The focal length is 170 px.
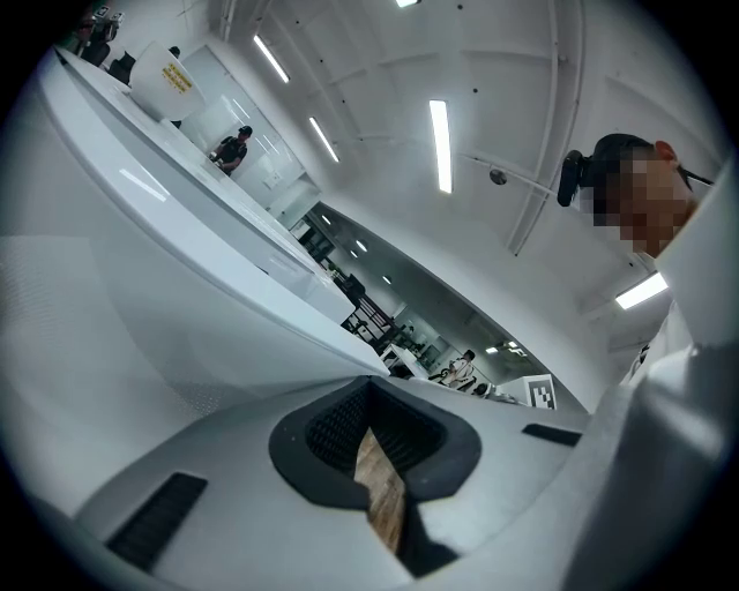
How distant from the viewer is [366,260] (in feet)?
16.982

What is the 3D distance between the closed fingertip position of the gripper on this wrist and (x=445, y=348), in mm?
5588

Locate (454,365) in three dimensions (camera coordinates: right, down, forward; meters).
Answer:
(1.542, 1.306, 2.808)

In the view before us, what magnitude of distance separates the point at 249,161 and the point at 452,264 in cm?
526.5

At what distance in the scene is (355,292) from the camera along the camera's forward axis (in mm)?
2002

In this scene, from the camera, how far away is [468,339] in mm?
4592

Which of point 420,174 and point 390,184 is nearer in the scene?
point 420,174

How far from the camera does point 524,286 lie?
8.056 ft

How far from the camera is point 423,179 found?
3107 millimetres

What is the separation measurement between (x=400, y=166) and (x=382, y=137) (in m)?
0.741

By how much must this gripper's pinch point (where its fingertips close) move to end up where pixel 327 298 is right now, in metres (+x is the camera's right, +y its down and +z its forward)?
(-0.061, -0.046, 0.111)

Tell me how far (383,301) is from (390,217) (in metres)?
2.289

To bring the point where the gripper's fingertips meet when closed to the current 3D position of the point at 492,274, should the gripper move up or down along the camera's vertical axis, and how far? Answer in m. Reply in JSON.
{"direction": "up", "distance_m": 0.384}

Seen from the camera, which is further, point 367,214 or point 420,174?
point 367,214

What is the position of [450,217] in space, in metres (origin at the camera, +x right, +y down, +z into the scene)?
(1.682, -1.533, 3.201)

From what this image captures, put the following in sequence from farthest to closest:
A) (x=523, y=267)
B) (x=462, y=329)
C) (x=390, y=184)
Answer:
(x=462, y=329) → (x=390, y=184) → (x=523, y=267)

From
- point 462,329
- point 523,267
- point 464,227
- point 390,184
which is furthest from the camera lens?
point 462,329

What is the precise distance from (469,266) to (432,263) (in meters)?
0.685

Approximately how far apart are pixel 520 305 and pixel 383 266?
11.547 feet

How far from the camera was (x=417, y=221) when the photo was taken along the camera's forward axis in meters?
3.512

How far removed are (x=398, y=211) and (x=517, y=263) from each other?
2.679 meters

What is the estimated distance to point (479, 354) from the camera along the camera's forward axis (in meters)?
4.690

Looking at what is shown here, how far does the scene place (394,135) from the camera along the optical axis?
275.0 centimetres

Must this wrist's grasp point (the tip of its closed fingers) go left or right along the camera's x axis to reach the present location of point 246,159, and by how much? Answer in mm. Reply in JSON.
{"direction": "left", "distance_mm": 2999}

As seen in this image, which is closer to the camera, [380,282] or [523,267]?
[523,267]

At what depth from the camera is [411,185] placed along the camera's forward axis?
3471mm

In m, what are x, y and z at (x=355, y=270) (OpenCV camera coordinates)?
(-0.402, -0.670, 5.250)
